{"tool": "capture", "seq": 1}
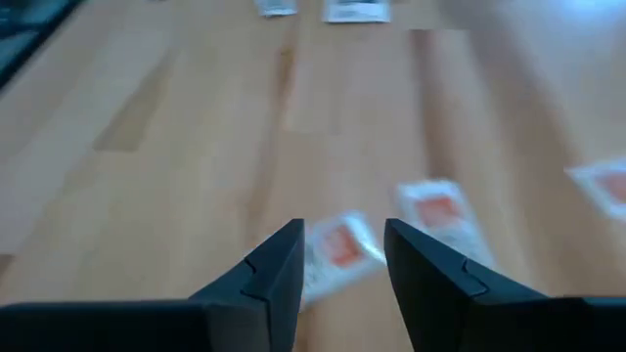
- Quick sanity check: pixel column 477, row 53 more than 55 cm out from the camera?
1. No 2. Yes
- 1. No
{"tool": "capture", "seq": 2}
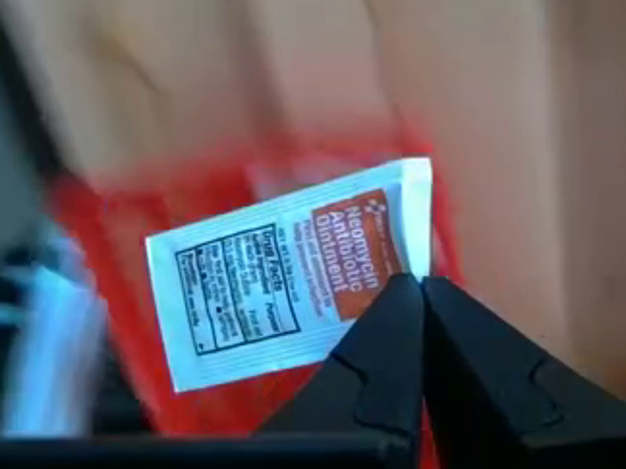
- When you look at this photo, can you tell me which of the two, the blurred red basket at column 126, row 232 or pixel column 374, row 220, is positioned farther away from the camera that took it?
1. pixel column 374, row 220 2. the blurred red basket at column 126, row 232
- 2. the blurred red basket at column 126, row 232
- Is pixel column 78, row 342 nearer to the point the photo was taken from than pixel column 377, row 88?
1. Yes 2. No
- 2. No
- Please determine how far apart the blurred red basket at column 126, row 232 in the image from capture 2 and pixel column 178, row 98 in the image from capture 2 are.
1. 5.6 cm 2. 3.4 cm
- 1. 5.6 cm
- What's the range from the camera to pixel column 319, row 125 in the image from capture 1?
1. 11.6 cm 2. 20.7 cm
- 2. 20.7 cm
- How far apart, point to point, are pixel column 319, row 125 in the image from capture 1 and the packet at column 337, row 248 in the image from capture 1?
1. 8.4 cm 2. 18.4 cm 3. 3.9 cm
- 1. 8.4 cm
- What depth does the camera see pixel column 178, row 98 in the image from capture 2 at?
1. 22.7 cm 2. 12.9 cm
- 1. 22.7 cm
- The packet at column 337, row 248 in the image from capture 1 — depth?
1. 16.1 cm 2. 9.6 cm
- 1. 16.1 cm
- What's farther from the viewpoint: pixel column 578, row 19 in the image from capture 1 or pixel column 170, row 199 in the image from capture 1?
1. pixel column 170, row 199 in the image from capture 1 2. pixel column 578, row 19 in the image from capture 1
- 2. pixel column 578, row 19 in the image from capture 1
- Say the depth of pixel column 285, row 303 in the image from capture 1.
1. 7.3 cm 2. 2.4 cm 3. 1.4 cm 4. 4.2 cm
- 1. 7.3 cm
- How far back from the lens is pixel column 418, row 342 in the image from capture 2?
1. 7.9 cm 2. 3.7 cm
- 1. 7.9 cm
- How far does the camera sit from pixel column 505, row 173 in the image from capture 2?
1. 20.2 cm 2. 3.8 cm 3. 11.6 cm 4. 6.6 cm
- 1. 20.2 cm
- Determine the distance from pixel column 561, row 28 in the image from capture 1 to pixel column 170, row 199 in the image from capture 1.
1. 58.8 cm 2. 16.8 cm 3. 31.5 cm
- 3. 31.5 cm
